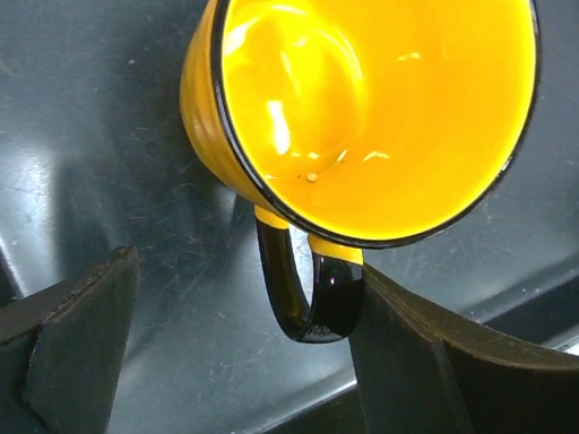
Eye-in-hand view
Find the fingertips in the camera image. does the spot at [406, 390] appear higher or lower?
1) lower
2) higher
1) lower
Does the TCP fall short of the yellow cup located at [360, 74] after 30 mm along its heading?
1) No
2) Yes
2) Yes
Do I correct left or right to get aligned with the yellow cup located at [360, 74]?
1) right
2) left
1) right
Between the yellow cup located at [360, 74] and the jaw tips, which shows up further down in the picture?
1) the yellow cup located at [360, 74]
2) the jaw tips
2) the jaw tips
